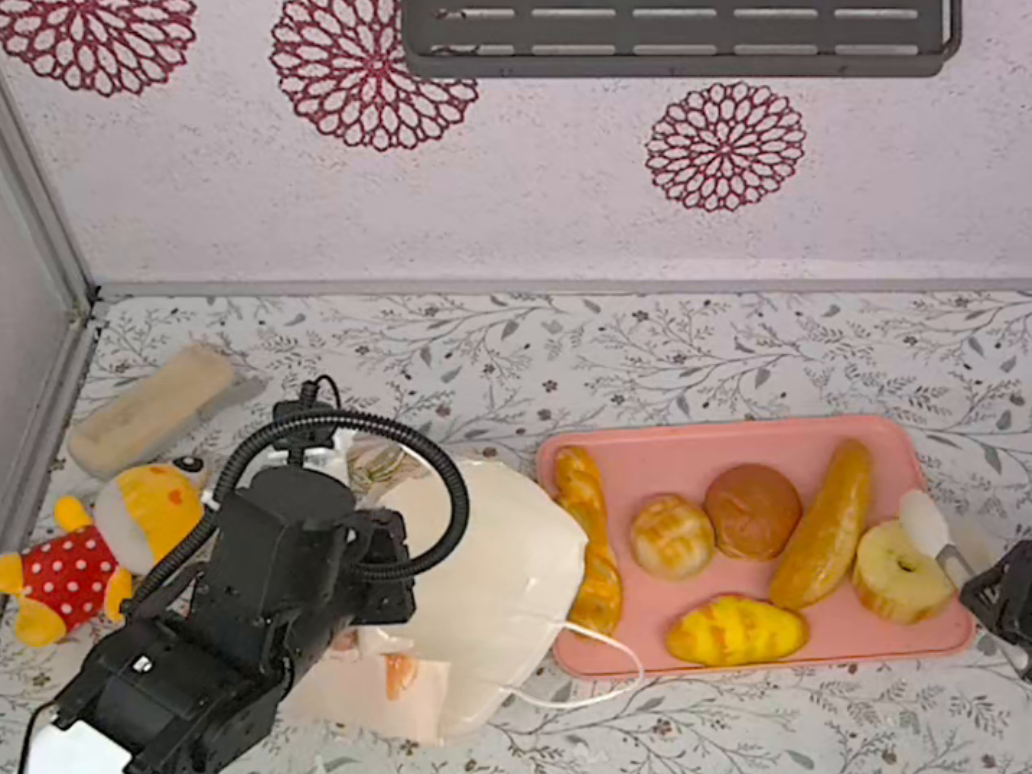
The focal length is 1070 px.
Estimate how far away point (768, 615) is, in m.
0.95
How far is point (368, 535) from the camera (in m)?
0.66
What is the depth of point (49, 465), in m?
1.11
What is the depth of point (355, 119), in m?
1.12
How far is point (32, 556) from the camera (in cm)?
95.6
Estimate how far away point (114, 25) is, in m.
1.02
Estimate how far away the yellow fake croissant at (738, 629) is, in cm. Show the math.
Edge pixels: (667, 629), (809, 629)
Real span ≈ 12.3 cm
Span in the image = 809 − 667 = 142 px
Depth = focal length × real span / span in the image = 1070 × 12.3 / 142 = 92.7 cm
